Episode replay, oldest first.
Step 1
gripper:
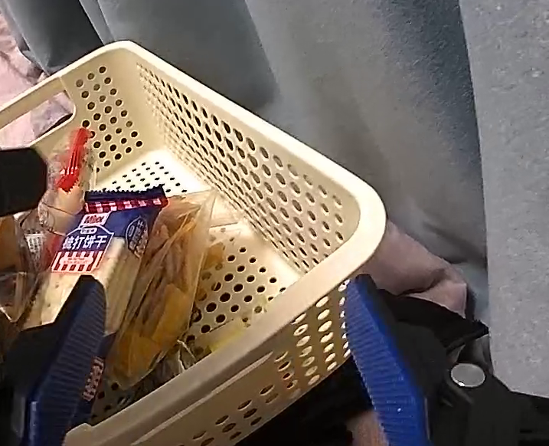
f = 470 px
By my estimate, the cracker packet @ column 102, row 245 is 8.0 inches from the camera.
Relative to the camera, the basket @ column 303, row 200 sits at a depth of 8.7 inches.
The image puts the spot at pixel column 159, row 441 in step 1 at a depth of 6.6 inches.
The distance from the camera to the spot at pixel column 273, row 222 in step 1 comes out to 10.4 inches.
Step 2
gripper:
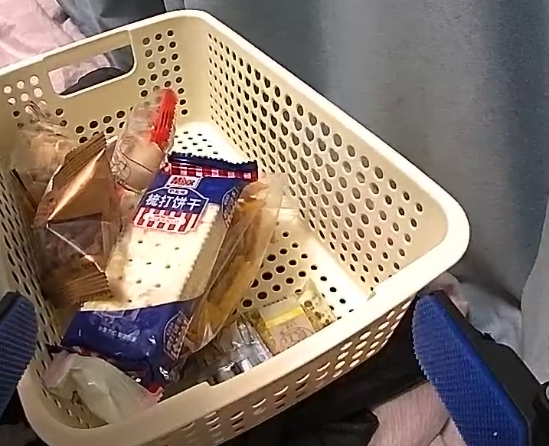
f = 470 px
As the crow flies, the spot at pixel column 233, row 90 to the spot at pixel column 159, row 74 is 2.9 inches.
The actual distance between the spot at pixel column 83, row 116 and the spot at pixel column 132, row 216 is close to 6.6 inches.
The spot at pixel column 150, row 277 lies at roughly 7.8 inches from the camera.
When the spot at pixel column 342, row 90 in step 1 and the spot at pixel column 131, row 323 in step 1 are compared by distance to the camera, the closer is the spot at pixel column 131, row 323 in step 1.
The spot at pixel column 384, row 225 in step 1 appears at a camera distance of 6.5 inches.
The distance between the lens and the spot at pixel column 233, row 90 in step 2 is 13.2 inches.
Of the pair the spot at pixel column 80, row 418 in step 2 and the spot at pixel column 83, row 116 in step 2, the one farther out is the spot at pixel column 83, row 116 in step 2.
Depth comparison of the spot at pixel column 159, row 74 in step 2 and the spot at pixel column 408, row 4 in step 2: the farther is the spot at pixel column 159, row 74 in step 2.
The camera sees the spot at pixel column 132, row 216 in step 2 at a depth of 8.8 inches.
